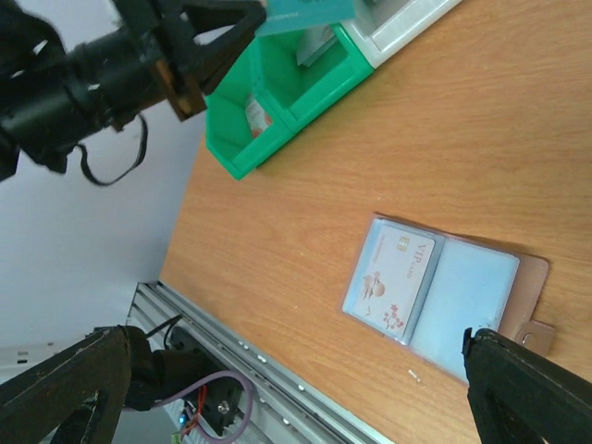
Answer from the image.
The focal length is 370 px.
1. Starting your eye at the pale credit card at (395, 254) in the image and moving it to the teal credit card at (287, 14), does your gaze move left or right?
left
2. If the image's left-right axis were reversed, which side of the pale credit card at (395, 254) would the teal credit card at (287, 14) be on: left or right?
right
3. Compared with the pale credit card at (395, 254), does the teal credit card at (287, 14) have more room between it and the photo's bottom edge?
yes
